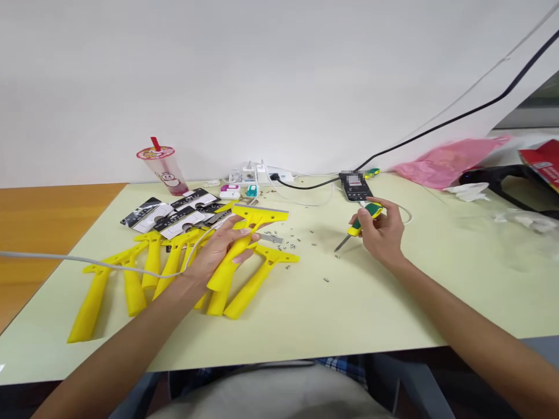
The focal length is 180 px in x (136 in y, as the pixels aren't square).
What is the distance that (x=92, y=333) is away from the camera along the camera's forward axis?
0.273 m

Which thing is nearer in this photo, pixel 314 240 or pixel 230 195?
pixel 314 240

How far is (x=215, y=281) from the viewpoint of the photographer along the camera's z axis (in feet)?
0.905

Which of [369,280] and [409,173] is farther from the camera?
[409,173]

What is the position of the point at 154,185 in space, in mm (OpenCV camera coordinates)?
(-495, -125, 680)

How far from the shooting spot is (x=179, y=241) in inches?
16.17

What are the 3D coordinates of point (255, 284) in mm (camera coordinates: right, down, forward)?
(-47, 191, 348)

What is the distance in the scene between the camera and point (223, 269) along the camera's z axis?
11.16 inches

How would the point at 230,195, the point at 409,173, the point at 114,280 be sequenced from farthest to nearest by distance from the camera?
the point at 409,173 > the point at 230,195 > the point at 114,280

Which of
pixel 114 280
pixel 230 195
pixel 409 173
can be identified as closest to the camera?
pixel 114 280

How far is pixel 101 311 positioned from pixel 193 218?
283 millimetres

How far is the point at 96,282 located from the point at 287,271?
38.2 cm

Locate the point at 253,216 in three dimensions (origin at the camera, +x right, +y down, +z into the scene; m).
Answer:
(-0.047, 0.017, 0.318)

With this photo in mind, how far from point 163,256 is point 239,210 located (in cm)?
25.0

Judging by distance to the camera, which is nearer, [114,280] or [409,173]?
[114,280]

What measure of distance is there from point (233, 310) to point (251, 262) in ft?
0.374

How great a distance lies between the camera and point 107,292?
1.082 ft

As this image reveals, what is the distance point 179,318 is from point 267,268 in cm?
18.0

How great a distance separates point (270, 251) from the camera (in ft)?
1.325

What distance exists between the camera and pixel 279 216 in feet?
1.070

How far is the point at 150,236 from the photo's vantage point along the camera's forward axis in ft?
1.380

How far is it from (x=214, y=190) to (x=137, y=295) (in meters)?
0.395

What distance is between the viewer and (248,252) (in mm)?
286
